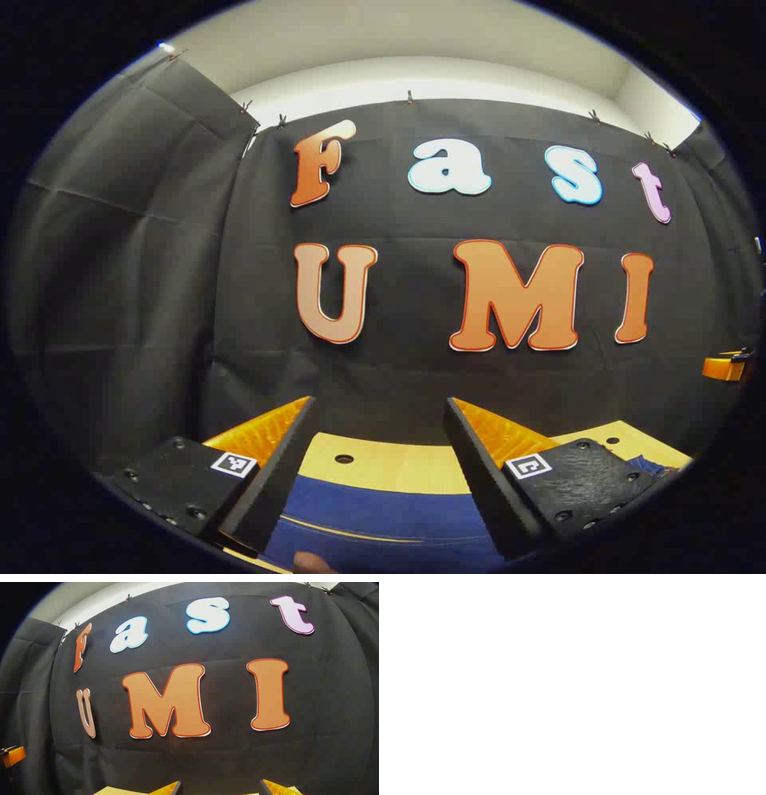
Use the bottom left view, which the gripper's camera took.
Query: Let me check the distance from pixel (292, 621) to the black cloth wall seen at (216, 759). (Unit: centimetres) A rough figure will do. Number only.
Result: 77
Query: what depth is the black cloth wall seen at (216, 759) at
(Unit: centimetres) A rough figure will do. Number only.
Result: 52
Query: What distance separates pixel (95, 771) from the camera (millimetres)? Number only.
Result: 659
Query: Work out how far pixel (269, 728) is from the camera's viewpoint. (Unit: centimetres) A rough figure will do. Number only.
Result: 48
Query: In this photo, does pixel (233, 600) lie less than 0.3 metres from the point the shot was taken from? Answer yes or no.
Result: No
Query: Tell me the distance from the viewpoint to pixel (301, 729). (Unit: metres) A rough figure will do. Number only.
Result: 0.46
